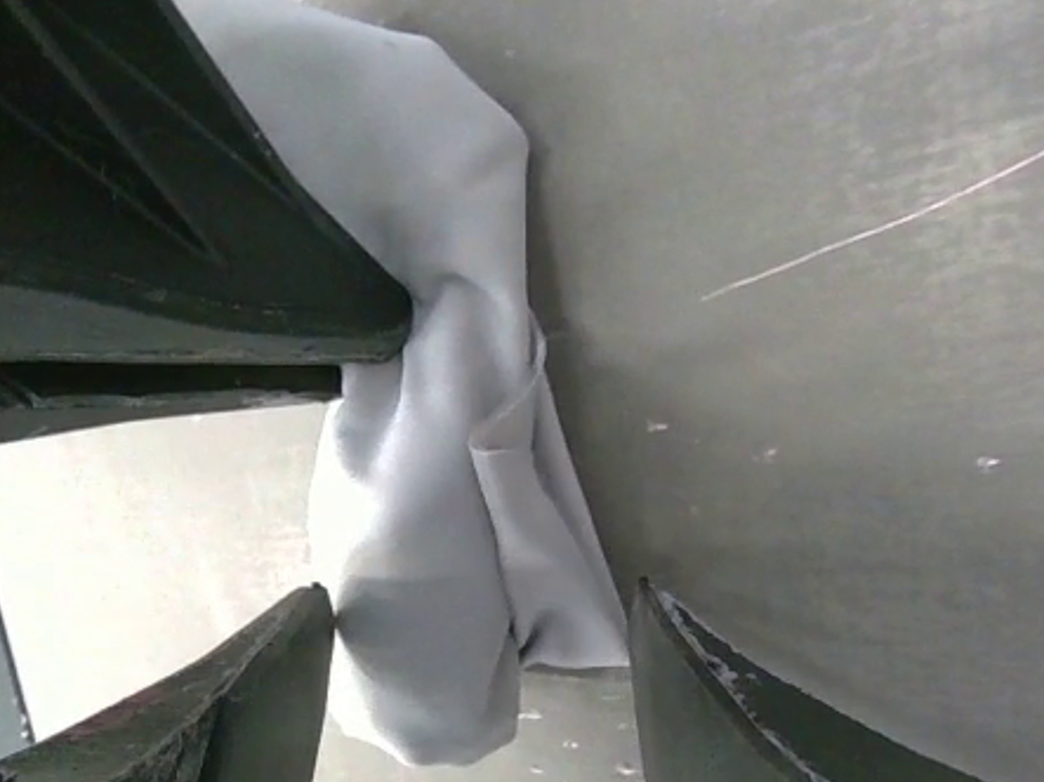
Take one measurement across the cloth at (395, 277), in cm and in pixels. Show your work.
Real span ≈ 12.0 cm
Endpoints: (339, 18), (498, 745)
Span in the image = sqrt((498 - 339)^2 + (745 - 18)^2) = 744 px
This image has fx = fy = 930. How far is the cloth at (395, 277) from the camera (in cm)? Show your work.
Distance from the camera = focal length * real span / span in the image = 930 * 12.0 / 744 = 15.0 cm
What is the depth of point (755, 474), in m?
0.139
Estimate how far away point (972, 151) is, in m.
0.113
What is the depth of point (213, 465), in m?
0.218
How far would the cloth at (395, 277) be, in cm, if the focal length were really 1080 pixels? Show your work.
Distance from the camera = focal length * real span / span in the image = 1080 * 12.0 / 744 = 17.4 cm
